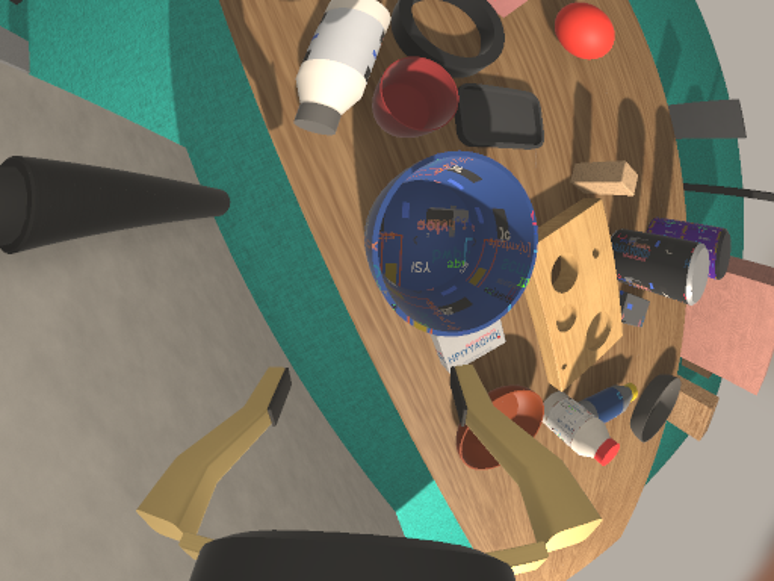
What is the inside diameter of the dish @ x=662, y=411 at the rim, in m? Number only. 0.14
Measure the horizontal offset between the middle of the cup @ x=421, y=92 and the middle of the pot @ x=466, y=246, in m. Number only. 0.10
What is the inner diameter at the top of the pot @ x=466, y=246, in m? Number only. 0.11
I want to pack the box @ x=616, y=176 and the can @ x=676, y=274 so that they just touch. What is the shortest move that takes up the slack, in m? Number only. 0.07
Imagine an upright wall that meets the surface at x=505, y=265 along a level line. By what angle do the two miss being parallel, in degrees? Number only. 6
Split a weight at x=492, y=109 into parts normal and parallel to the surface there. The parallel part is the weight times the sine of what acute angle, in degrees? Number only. 0
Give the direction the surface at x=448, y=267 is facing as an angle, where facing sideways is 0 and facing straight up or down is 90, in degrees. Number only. 89
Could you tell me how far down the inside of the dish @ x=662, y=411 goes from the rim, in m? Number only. 0.04
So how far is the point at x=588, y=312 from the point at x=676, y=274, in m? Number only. 0.11
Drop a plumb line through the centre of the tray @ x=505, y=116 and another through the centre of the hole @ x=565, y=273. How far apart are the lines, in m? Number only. 0.16
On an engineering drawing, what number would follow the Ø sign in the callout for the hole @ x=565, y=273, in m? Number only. 0.04
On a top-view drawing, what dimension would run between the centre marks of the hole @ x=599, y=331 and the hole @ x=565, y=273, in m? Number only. 0.11
